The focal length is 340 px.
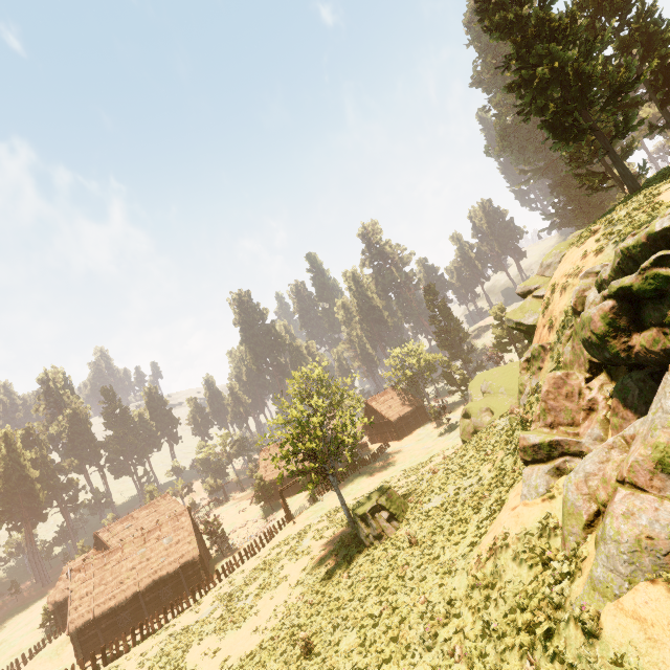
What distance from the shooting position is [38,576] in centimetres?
6512

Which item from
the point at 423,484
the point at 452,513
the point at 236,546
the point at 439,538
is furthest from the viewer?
the point at 236,546

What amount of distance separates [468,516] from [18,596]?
286 ft

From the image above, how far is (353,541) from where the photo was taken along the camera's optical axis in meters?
23.3

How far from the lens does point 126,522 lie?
177 ft

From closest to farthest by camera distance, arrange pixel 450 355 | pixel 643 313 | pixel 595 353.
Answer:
1. pixel 643 313
2. pixel 595 353
3. pixel 450 355

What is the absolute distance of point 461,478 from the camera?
65.8ft

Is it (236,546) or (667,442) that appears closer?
(667,442)

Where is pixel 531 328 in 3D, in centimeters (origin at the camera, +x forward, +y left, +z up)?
(1892, -1109, 38)

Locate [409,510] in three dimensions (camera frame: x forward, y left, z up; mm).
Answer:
(21125, -4720, -11058)

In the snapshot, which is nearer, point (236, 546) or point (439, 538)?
point (439, 538)

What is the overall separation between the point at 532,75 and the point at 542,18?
2536 millimetres

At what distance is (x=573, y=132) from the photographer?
17.4m

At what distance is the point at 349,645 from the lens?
13.1m

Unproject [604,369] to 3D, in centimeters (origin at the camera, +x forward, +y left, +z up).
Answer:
(1163, -936, -118)

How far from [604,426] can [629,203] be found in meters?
11.3

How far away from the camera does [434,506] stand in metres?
19.5

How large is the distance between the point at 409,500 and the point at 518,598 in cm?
1452

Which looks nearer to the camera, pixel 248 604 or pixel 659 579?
pixel 659 579

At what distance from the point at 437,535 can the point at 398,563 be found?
2.39 meters

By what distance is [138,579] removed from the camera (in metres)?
35.2

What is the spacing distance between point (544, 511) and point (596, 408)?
3693mm

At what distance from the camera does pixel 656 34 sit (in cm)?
2052
